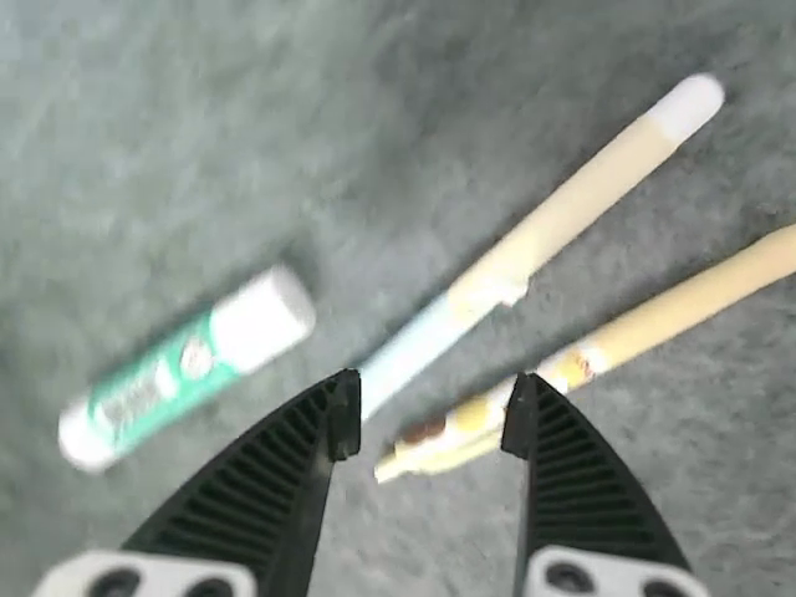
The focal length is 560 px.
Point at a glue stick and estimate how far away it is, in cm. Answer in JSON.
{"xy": [258, 322], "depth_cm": 15.5}
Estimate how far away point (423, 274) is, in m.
0.16
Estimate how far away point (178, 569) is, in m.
0.07
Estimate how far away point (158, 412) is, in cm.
17.2
